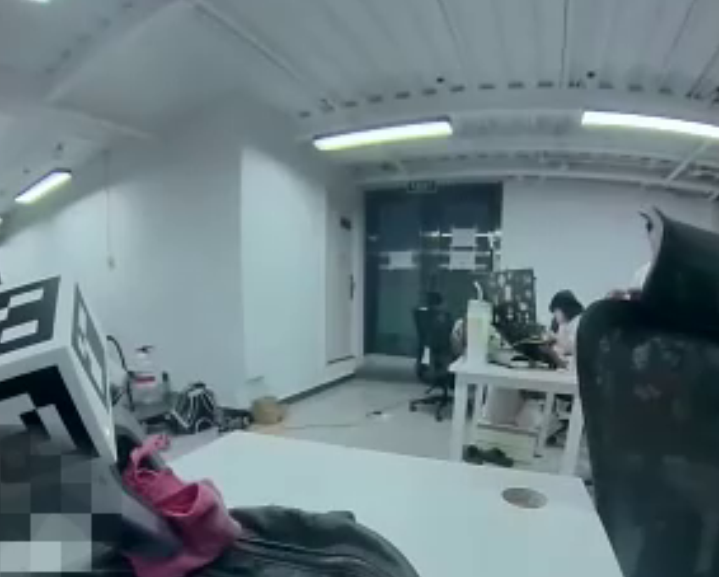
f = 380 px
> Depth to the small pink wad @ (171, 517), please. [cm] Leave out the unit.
20.9
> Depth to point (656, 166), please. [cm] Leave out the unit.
373.8
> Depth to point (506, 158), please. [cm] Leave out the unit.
441.5
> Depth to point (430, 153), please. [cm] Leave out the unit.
441.0
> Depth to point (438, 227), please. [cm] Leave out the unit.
506.0
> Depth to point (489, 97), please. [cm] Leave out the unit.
322.2
